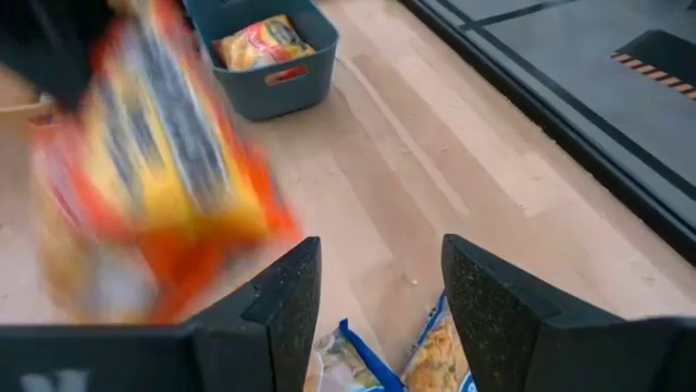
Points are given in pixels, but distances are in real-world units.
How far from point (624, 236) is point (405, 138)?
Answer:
23.4 cm
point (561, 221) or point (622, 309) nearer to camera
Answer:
Point (622, 309)
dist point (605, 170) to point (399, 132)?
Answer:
21.7 cm
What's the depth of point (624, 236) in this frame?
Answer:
33.1 cm
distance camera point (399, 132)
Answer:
41.1 cm
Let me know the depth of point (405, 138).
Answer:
40.6 cm
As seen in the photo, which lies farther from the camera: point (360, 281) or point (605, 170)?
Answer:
Point (605, 170)
